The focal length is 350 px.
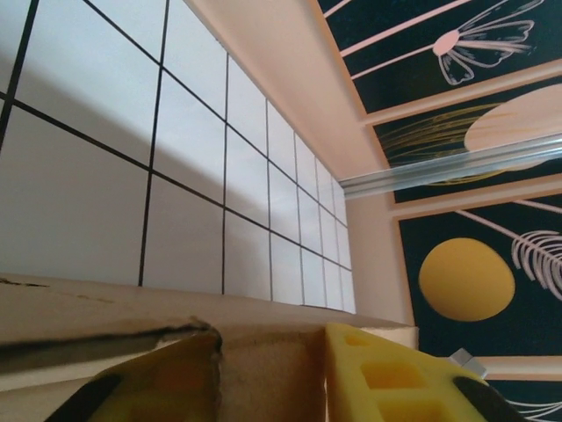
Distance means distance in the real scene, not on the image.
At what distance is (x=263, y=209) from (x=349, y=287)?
0.39m

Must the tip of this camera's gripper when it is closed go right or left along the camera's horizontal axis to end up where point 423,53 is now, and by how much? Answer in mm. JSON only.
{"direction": "right", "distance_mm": 203}

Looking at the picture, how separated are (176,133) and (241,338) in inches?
10.53

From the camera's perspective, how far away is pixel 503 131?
69.7 cm

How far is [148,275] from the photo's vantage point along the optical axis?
0.25 meters

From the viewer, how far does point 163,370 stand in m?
0.07

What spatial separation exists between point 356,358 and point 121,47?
28.1 cm

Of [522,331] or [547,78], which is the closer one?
[547,78]

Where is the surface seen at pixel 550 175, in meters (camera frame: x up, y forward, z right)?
(0.080, 0.728, 0.574)

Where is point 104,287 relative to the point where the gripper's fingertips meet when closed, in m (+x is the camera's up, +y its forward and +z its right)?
(-0.010, 0.110, -0.104)

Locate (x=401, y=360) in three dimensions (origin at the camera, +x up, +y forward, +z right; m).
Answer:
(-0.031, 0.071, 0.025)

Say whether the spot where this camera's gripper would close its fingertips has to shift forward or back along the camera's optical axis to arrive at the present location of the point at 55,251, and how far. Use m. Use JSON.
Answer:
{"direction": "forward", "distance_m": 0.098}

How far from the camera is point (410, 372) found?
7.1cm

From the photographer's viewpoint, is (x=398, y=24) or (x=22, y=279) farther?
(x=398, y=24)

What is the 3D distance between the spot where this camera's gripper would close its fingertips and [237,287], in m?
0.26

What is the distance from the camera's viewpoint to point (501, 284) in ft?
2.33

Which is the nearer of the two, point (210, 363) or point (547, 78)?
point (210, 363)

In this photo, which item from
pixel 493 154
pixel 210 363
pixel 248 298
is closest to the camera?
pixel 210 363

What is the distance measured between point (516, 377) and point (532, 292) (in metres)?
0.17

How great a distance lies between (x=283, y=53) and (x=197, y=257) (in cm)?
31.8

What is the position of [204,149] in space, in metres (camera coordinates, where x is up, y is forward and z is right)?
(0.062, 0.339, -0.073)

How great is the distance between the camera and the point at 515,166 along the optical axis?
75.6cm

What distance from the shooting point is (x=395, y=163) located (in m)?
0.81

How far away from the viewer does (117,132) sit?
245mm

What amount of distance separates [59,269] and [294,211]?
0.37 m

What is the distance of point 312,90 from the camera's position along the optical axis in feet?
1.81

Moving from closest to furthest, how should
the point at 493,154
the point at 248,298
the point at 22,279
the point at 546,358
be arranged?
1. the point at 22,279
2. the point at 248,298
3. the point at 546,358
4. the point at 493,154
